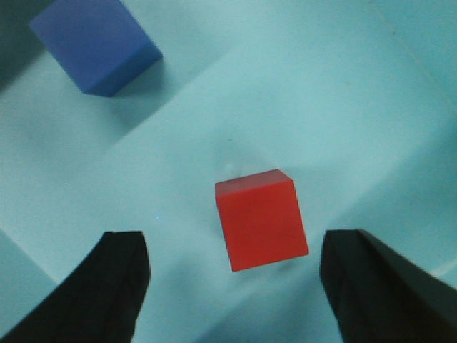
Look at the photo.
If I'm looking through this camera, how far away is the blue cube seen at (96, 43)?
14.6 centimeters.
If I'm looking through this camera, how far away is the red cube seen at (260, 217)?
15.9 centimeters.
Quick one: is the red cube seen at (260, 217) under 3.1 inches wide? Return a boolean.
True
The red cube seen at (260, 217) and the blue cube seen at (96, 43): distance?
10.2 centimeters.
